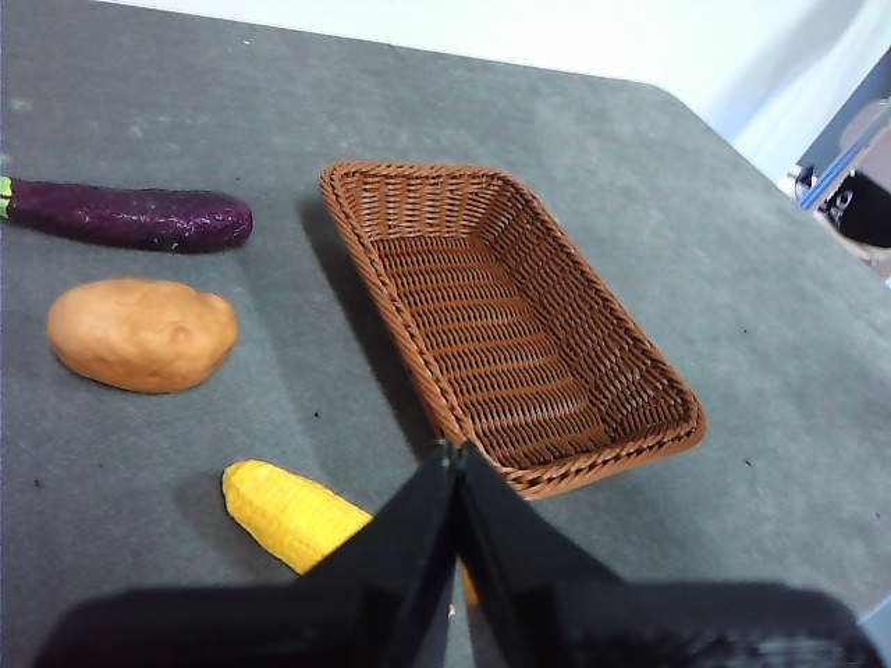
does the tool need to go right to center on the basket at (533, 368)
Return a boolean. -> True
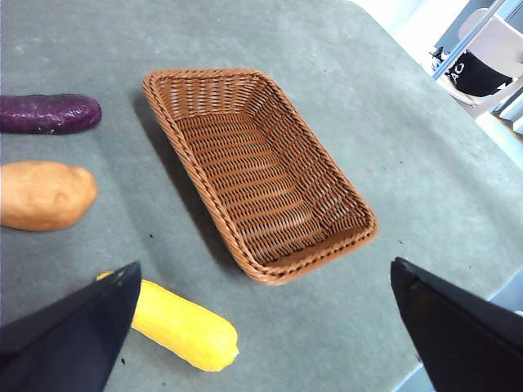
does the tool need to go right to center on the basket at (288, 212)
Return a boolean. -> True
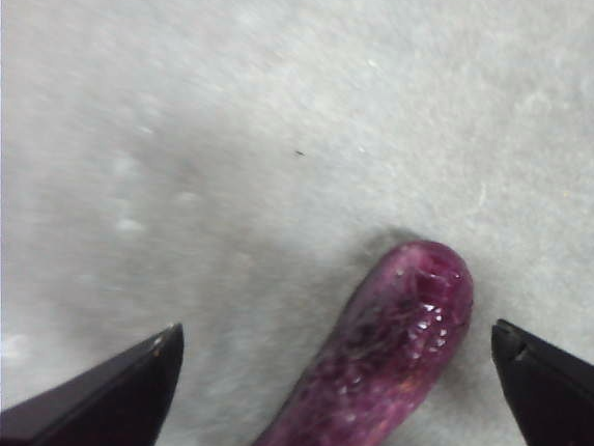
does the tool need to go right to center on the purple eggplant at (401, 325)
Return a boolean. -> True
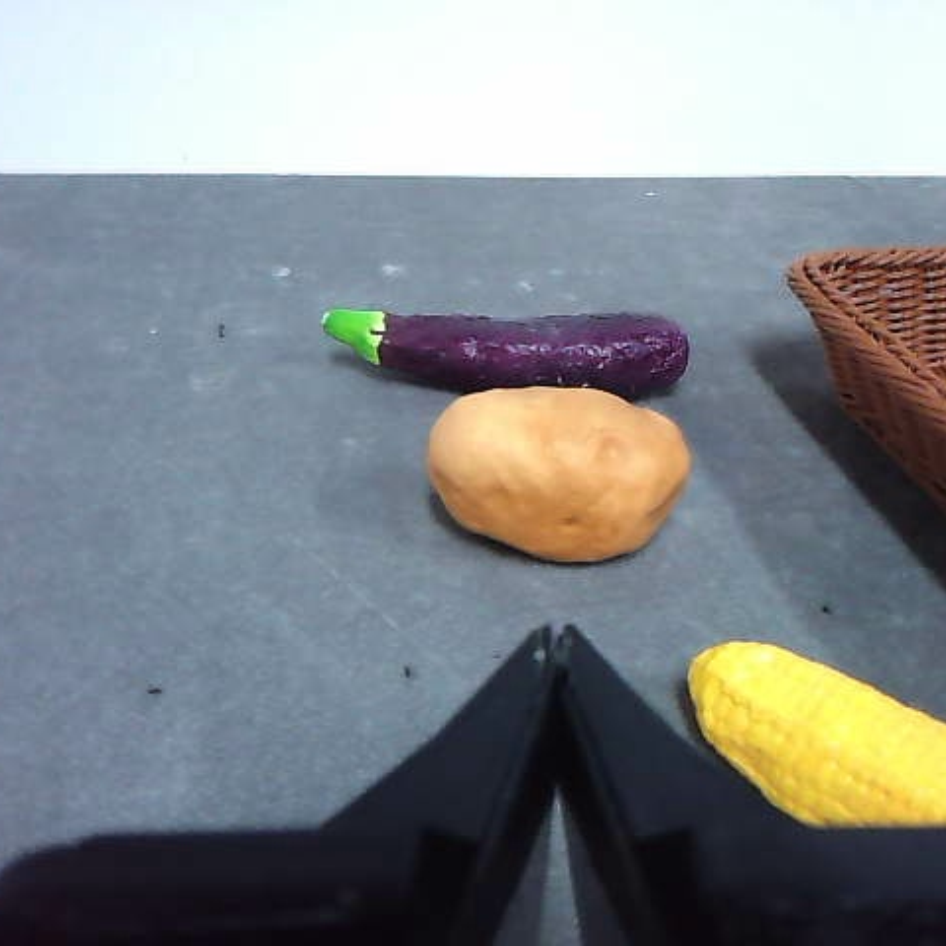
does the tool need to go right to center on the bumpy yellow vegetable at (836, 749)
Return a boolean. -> True
